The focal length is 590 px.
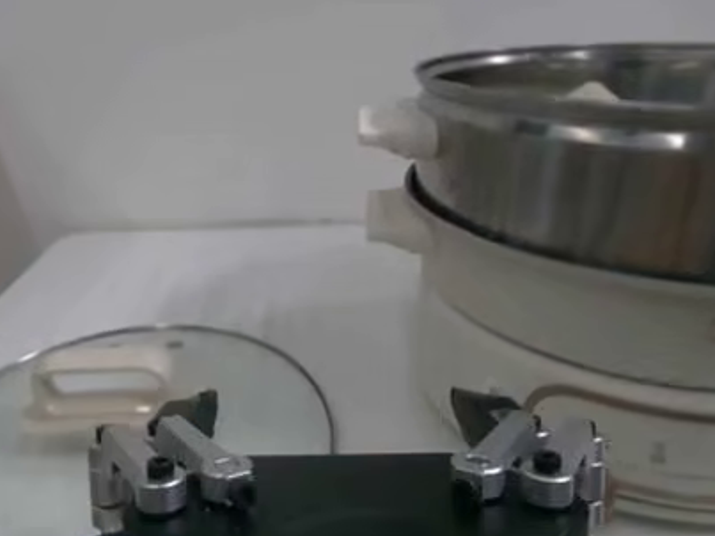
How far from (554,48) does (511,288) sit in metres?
0.25

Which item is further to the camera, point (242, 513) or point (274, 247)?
point (274, 247)

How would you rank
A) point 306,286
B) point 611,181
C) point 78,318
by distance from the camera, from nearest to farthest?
1. point 611,181
2. point 78,318
3. point 306,286

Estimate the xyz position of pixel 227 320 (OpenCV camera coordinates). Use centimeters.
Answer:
(-12.3, 4.9, 54.4)

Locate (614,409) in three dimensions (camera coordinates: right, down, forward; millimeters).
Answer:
(127, 70, 305)

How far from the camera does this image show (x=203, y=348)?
487 millimetres

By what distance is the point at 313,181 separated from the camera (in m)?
0.74

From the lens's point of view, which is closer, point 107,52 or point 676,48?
point 676,48

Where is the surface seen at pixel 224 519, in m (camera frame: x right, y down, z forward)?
(-0.034, 0.063, 0.145)

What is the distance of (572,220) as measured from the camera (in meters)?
0.28

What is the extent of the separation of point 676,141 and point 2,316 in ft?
1.88

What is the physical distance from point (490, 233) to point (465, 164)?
4.0cm

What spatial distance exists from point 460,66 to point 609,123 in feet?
0.67

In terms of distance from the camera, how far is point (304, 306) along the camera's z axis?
57.0 centimetres

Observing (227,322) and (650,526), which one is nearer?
(650,526)

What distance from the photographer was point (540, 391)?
32.4 cm

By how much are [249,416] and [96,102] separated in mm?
474

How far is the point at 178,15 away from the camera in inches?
25.56

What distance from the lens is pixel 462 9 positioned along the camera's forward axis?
2.177 ft

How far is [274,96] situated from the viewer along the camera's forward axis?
0.69m

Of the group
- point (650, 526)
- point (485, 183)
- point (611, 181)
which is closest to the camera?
point (611, 181)

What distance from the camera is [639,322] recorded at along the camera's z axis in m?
0.28

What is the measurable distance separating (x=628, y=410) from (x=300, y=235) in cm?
48.8
